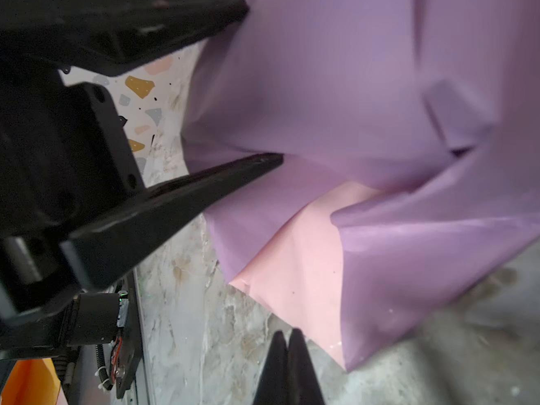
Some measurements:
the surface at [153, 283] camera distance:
379 mm
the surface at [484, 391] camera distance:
83 mm
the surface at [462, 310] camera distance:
92 mm
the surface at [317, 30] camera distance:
68 mm
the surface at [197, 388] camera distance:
229 mm
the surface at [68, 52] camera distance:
102 mm
